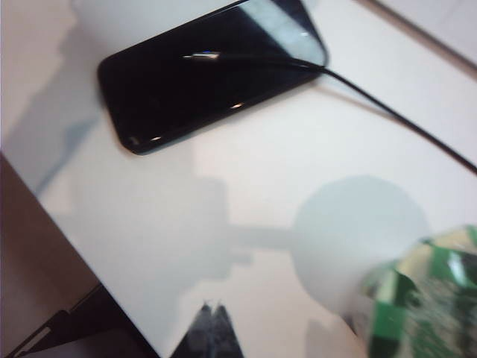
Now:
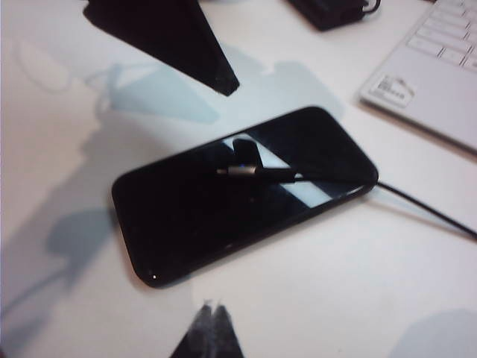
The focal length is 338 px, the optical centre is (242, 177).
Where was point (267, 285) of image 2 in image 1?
[223, 154]
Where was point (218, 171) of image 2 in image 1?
[184, 57]
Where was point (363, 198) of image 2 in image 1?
[313, 83]
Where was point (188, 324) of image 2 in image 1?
[163, 180]
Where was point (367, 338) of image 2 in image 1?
[294, 192]
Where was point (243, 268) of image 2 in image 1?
[206, 141]
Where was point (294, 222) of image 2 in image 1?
[249, 104]
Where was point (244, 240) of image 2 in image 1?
[205, 119]
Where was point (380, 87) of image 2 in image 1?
out of view
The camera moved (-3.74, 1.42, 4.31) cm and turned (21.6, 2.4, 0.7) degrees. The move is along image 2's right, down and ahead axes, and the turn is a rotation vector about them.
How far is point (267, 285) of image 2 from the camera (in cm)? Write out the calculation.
Match in image 1: (223, 154)
Lens distortion: small
Without the rotation = (223, 154) rotated by (-21.6, -2.4, -0.7) degrees = (208, 285)
Shift in x = 208 - 267 = -59 px
Pixels from centre = 208 - 242 = -34 px
Depth = (focal length * move right - pixels from centre * move ahead) / shift = (338 * (-3.74) - (-34) * 4.31) / (-59) = (-1264.12 - (-146.54)) / (-59) = -1117.58 / (-59) = 18.9 cm
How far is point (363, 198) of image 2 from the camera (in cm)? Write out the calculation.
Match in image 1: (313, 83)
Lens distortion: small
Without the rotation = (313, 83) rotated by (-21.6, -2.4, -0.7) degrees = (296, 212)
Shift in x = 296 - 363 = -67 px
Pixels from centre = 296 - 242 = 54 px
Depth = (focal length * move right - pixels from centre * move ahead) / shift = (338 * (-3.74) - 54 * 4.31) / (-67) = (-1264.12 - 232.74) / (-67) = -1496.86 / (-67) = 22.3 cm
